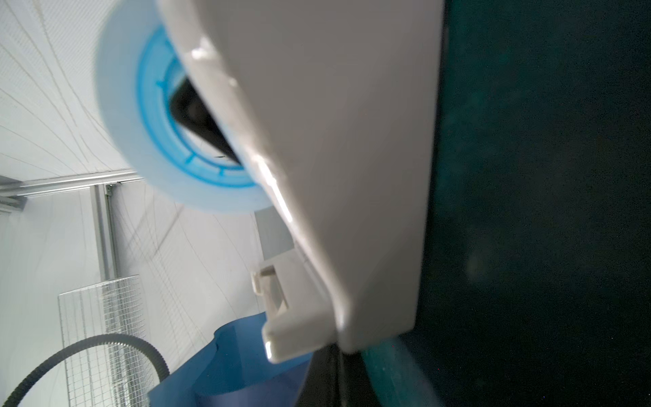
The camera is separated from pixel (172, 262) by 669 mm.
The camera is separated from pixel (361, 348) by 68 mm.
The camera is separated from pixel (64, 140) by 474 mm.
